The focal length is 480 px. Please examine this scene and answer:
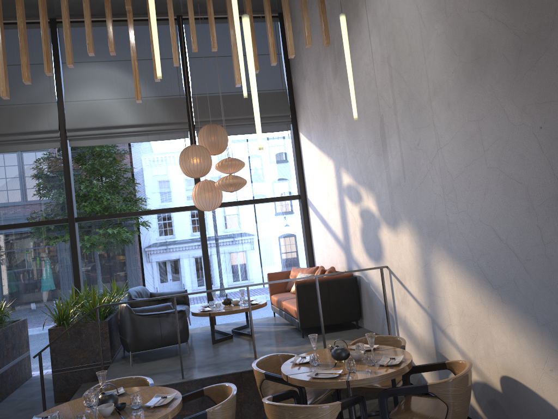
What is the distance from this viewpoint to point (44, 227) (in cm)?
790

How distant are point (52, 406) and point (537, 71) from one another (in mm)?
6030

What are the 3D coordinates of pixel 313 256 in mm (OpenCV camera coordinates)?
(610, 821, 8517)

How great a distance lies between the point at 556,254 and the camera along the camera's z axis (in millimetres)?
2950

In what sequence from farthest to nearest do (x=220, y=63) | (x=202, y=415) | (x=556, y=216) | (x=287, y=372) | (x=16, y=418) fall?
(x=220, y=63)
(x=16, y=418)
(x=287, y=372)
(x=202, y=415)
(x=556, y=216)

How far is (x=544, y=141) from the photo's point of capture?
295 cm

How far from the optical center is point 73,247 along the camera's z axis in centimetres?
777

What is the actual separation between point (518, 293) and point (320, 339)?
10.1 feet

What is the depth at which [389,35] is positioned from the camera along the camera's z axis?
4.79 meters

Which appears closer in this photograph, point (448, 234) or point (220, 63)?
point (448, 234)

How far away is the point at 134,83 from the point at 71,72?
327cm

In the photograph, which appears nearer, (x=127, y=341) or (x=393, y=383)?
(x=393, y=383)

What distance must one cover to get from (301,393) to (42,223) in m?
5.65

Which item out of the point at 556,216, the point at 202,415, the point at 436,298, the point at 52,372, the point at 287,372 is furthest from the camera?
the point at 52,372

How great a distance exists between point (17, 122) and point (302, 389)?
6469 millimetres

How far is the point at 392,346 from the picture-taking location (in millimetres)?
4756

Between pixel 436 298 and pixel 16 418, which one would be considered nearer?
pixel 436 298

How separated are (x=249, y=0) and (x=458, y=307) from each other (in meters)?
4.17

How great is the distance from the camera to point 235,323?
8015 mm

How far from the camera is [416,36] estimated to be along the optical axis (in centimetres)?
430

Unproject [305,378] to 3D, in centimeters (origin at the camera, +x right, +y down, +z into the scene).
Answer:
(20, 130, 370)

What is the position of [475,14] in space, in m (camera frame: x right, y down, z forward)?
(1.41, -1.40, 3.46)

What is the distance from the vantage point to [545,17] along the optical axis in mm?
2837
